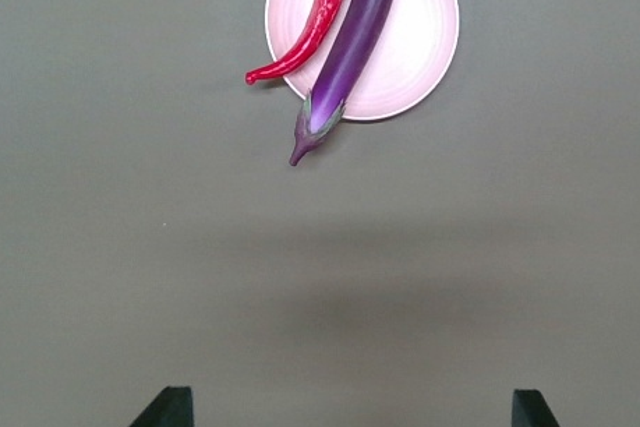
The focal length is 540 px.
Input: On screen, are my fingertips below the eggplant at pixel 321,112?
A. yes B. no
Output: A
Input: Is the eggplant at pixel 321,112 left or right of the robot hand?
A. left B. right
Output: A
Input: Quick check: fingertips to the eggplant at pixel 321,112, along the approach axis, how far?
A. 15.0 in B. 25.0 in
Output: A
